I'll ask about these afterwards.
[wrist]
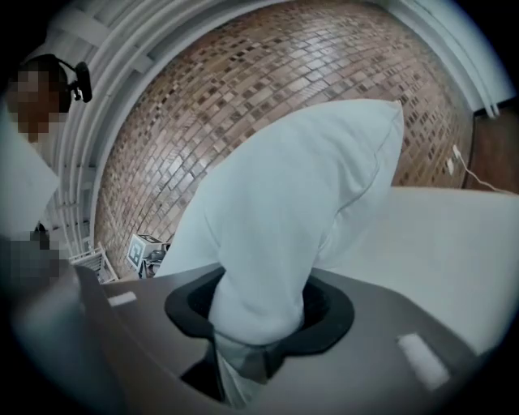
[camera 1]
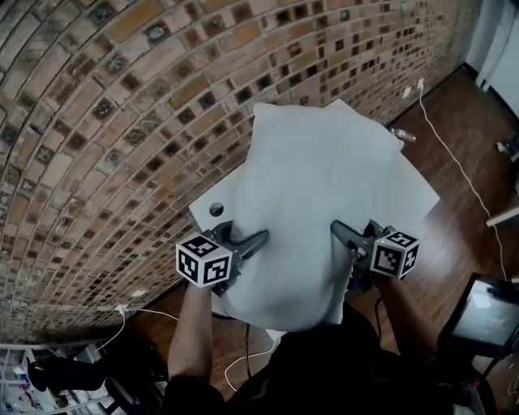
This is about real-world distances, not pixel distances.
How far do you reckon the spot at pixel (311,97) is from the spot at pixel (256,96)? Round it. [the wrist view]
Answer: about 25cm
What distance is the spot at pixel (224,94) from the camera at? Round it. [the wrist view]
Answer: about 47cm
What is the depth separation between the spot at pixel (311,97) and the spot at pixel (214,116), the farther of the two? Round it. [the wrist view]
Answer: about 8cm
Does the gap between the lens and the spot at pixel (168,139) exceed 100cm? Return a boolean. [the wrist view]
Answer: false
